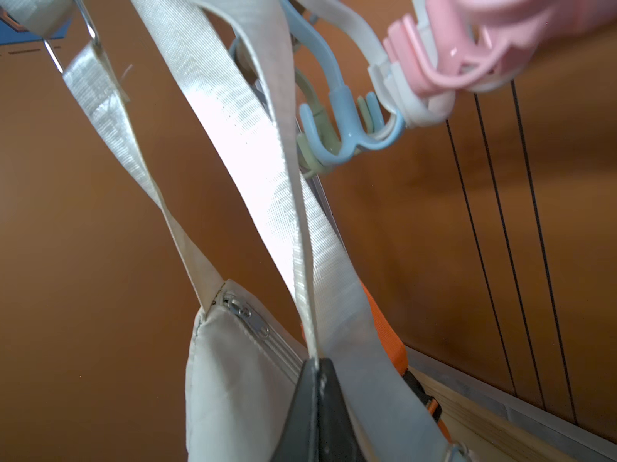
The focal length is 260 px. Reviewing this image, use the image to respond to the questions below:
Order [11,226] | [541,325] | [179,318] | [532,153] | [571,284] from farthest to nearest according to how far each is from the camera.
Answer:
[179,318] > [11,226] > [541,325] > [571,284] > [532,153]

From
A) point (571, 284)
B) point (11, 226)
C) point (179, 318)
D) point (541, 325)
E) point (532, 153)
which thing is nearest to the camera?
point (532, 153)

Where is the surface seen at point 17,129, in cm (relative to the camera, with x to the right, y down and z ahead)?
(-41.0, -13.4, 37.9)

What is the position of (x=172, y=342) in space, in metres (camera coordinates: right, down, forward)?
(-0.248, 0.190, 0.488)

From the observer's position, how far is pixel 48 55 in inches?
15.46

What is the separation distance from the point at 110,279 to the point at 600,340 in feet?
2.24

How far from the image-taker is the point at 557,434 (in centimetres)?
35.8

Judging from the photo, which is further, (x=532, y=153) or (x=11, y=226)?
(x=11, y=226)

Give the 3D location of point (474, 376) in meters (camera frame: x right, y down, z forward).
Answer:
(0.315, 0.256, 0.483)

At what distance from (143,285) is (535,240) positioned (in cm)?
58.4

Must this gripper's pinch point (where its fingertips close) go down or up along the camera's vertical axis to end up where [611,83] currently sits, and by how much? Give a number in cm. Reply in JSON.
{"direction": "up", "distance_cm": 16.3}

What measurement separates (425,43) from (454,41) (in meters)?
0.01

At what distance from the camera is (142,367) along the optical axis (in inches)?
18.28

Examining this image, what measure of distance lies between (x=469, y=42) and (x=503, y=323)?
41.9cm

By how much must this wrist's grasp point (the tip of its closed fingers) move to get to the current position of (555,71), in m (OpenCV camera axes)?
(0.223, -0.185, 0.130)

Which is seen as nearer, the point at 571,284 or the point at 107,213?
the point at 571,284

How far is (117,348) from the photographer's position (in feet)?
1.46

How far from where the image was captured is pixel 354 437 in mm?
62

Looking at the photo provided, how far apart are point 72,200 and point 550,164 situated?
0.63 m

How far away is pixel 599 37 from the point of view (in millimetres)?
199

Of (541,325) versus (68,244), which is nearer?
(541,325)

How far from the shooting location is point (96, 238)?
427 millimetres

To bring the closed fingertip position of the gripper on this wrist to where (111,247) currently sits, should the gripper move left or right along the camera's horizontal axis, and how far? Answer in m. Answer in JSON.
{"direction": "left", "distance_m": 0.325}

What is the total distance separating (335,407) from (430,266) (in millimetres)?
428

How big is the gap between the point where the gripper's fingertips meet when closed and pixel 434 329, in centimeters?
50.6

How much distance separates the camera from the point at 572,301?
0.30m

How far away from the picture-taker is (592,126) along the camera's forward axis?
22.3 cm
